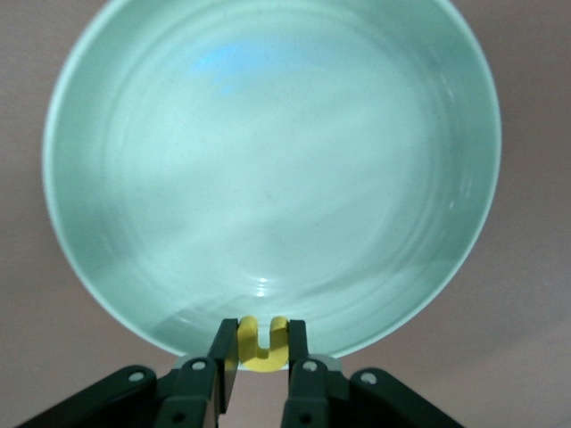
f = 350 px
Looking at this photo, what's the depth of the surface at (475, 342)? approximately 0.250 m
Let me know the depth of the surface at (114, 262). approximately 0.163 m
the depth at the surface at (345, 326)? approximately 0.206 m
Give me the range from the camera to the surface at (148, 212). approximately 0.166 m
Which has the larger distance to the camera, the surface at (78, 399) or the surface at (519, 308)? the surface at (519, 308)
